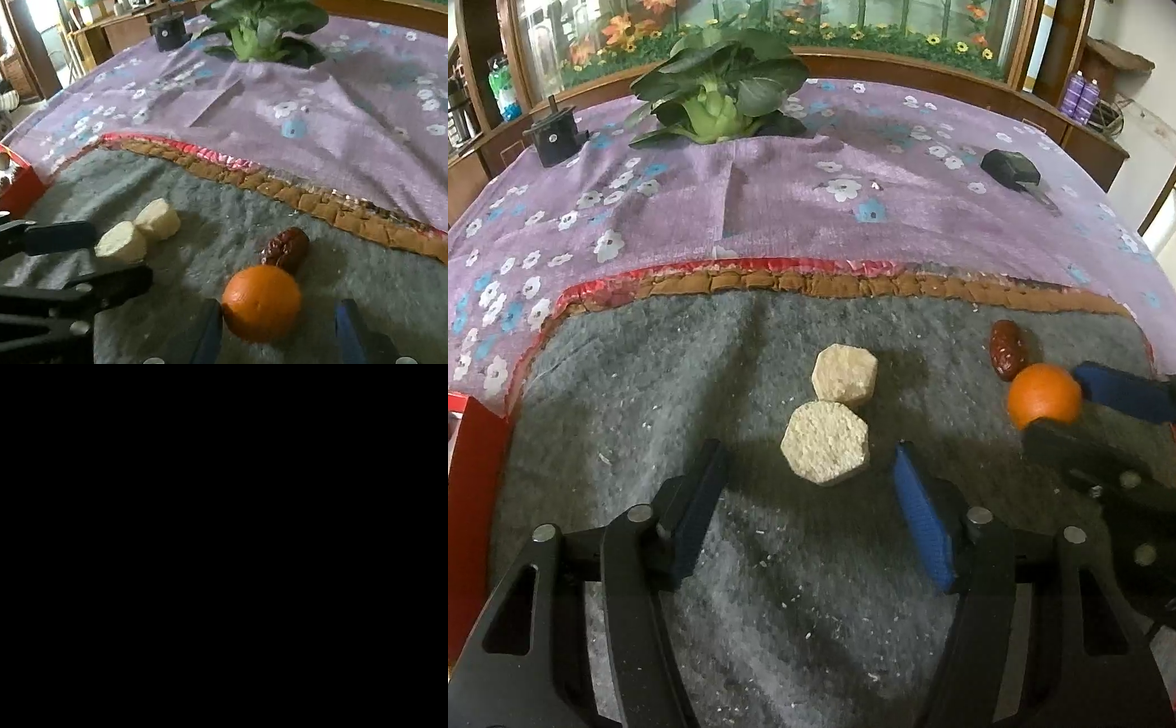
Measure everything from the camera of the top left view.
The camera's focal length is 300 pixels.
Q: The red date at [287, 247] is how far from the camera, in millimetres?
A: 139
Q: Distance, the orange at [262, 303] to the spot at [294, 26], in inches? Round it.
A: 11
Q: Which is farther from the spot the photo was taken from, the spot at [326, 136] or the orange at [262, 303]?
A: spot at [326, 136]
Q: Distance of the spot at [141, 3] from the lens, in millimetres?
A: 1545
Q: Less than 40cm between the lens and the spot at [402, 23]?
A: Nope
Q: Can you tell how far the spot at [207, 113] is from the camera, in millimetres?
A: 281
